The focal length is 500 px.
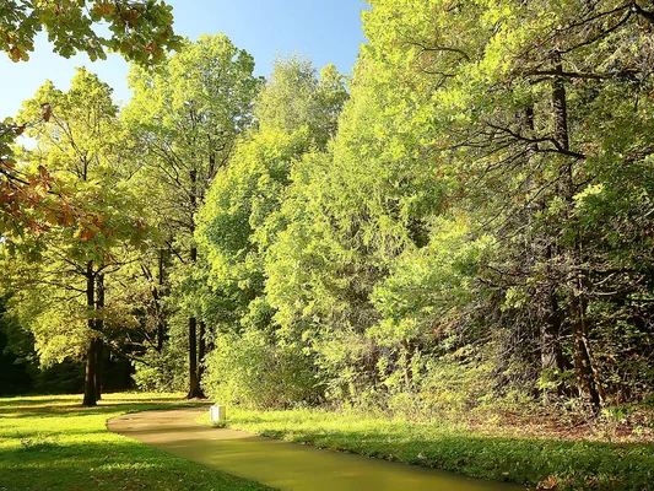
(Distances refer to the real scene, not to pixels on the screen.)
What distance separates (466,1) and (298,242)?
26.8 feet

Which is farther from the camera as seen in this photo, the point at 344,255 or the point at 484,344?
the point at 344,255

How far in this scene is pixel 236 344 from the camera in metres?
17.1

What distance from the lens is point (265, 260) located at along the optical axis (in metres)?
17.8

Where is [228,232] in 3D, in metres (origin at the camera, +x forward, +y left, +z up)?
(20.20, 3.93, 0.52)

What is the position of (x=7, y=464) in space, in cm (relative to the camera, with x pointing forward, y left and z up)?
(847, 535, -367)

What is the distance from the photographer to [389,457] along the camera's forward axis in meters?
8.89

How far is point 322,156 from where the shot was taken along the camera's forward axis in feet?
54.2

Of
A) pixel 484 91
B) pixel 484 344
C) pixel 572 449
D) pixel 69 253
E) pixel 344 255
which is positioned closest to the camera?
pixel 69 253

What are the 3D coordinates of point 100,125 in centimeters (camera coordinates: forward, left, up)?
(1919, 862, 455)

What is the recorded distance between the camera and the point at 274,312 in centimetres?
1844

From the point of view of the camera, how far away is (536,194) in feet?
26.4

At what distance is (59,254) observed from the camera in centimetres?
1818

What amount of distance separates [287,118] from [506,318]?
1699cm

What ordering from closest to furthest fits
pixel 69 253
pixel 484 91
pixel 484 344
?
pixel 69 253, pixel 484 91, pixel 484 344

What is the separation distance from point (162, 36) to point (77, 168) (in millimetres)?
16669

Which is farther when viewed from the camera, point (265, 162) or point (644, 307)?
point (265, 162)

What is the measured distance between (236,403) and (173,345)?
1206 cm

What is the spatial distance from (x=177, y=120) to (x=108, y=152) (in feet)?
15.4

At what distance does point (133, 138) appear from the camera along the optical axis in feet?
75.2

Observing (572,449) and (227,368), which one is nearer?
(572,449)

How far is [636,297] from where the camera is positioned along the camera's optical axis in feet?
30.1

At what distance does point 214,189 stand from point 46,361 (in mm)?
9208
